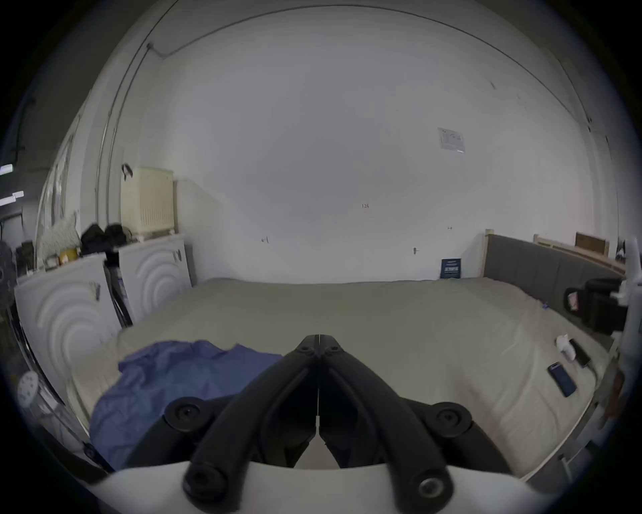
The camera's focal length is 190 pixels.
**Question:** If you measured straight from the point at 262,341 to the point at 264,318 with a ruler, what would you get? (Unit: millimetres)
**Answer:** 162

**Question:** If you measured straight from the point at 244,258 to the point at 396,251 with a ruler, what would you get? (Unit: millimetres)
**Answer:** 1011

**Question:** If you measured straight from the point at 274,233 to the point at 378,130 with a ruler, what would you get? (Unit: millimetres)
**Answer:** 954

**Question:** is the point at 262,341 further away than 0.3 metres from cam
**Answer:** yes

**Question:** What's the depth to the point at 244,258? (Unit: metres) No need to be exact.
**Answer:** 1.23

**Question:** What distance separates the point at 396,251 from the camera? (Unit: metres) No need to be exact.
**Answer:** 1.16

